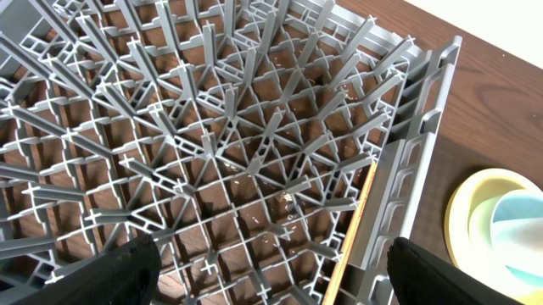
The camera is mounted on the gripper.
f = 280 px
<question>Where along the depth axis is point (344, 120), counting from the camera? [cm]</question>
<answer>38.2 cm</answer>
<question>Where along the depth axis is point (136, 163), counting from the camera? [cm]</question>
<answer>29.7 cm</answer>
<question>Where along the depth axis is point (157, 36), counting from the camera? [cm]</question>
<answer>36.4 cm</answer>
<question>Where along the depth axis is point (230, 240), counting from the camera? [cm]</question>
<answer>32.8 cm</answer>
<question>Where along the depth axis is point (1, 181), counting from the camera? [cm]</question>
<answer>29.0 cm</answer>
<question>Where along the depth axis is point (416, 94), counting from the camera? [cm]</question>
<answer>36.9 cm</answer>
